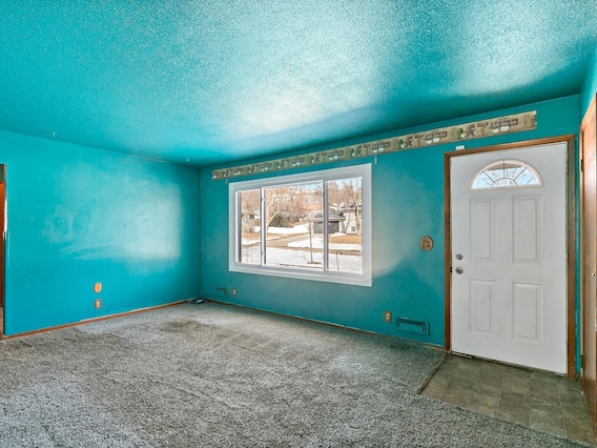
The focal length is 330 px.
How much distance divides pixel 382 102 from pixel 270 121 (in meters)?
1.16

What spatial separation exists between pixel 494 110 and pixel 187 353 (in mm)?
3913

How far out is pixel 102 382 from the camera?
107 inches

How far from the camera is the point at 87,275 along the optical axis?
177 inches

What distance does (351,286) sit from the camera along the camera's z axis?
4.16 meters

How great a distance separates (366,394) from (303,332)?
1592 millimetres

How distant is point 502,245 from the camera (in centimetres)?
317

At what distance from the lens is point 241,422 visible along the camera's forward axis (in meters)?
2.16

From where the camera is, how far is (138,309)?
5.07 meters

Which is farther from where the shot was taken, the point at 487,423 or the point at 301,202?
the point at 301,202

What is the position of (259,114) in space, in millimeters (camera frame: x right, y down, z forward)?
(-389, -1087, 3239)

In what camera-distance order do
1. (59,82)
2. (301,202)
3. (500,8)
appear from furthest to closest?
(301,202) > (59,82) > (500,8)

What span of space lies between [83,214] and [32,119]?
57.2 inches

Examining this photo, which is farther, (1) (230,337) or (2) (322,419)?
(1) (230,337)

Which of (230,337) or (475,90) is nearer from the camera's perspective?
(475,90)

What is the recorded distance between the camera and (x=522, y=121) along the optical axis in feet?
10.1

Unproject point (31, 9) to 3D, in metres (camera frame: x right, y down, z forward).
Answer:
(-1.39, -1.11, 1.70)

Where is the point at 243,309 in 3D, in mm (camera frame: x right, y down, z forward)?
(-873, 1359, 5188)

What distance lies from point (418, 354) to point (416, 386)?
705mm

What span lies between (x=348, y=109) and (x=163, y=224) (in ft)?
12.2

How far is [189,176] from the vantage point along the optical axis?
230 inches

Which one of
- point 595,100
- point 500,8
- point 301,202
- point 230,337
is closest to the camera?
point 500,8

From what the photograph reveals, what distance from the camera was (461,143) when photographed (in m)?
3.40
